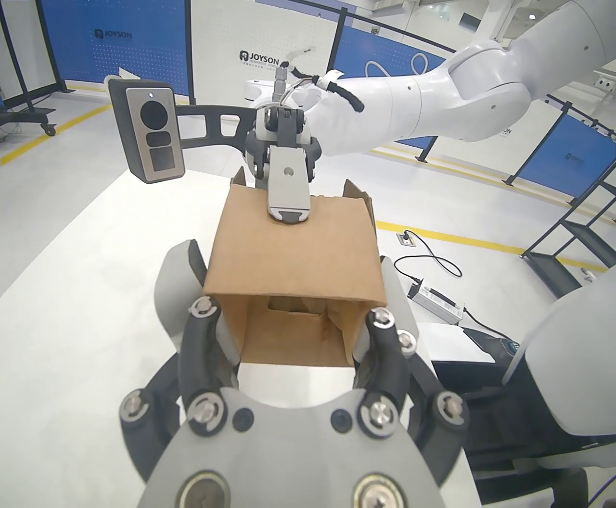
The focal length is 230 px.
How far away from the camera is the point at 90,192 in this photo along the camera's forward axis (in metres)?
1.319

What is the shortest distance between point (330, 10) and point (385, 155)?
1546 millimetres

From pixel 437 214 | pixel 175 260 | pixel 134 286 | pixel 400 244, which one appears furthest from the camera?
pixel 437 214

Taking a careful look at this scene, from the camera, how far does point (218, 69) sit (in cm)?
231.6

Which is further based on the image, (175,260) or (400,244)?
(400,244)

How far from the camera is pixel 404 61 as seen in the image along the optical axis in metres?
2.214

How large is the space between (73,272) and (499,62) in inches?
24.04

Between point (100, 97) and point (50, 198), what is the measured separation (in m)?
2.049

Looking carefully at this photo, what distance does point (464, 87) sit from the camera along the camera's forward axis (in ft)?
0.876

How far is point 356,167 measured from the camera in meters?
2.461

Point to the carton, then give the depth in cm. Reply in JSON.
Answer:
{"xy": [293, 241], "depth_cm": 10.8}

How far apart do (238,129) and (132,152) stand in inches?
3.80

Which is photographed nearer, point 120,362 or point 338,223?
point 338,223

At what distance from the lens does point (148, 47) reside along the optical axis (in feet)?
7.077

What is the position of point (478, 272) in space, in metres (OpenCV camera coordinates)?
(1.303, 0.098, 1.583)

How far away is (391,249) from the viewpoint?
5.203 ft

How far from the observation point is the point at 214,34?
2.097m

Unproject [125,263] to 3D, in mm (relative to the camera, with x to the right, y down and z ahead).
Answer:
(-253, 8, 338)
